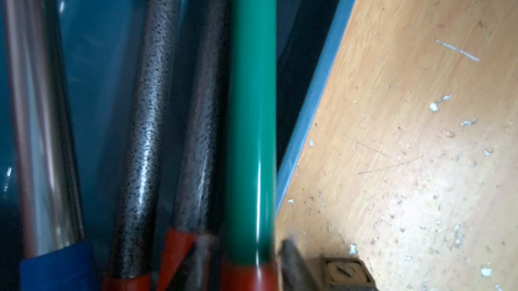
Operator: Estimate the sideways and vertical offset of the handle seen at (60, 279) from the gripper's line of sight. Give it in inches. Count right and down as positive.
Robot: [-2.8, 0.3]
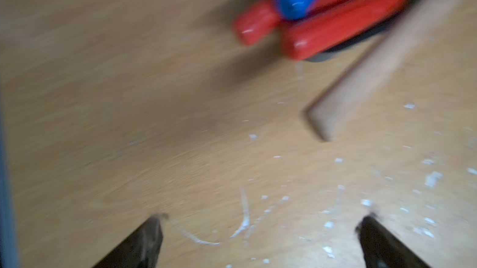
Operator: Estimate the sideways and vertical offset of the handle seen at (339, 102) from the gripper's line of sight. Give it in inches. Count right and down as positive.
Robot: [2.2, -1.3]
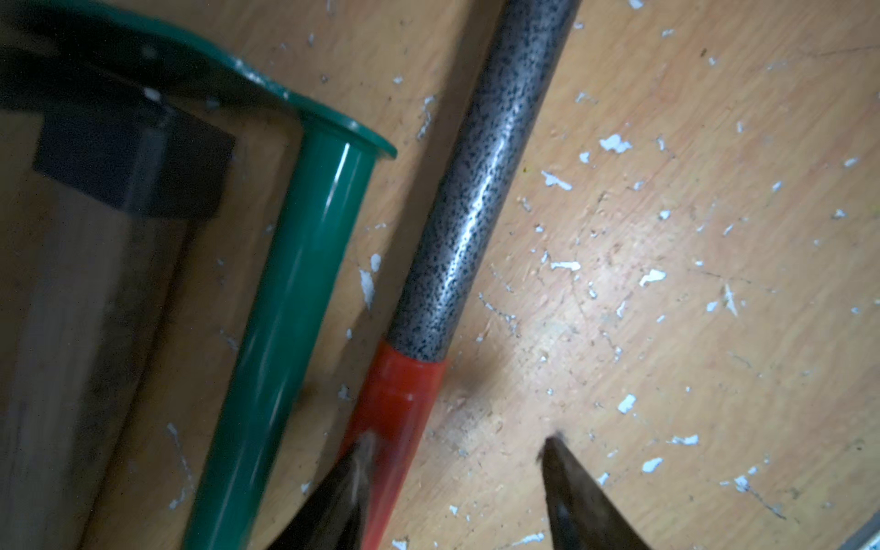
Operator: Estimate the sideways and vertical offset of the red grip from the gripper's line of sight. Give it in inches. Count right and down as positive.
Robot: [-0.6, -0.6]
